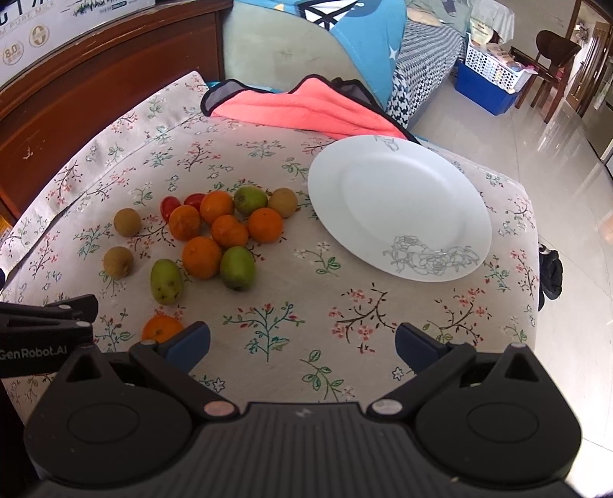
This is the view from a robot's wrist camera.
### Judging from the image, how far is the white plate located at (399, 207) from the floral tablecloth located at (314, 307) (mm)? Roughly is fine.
139 millimetres

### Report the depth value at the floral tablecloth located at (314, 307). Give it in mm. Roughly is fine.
214 millimetres

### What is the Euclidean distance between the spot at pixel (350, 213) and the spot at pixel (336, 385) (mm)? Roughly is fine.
153 millimetres

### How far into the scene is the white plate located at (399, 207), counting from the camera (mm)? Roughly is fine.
276 millimetres

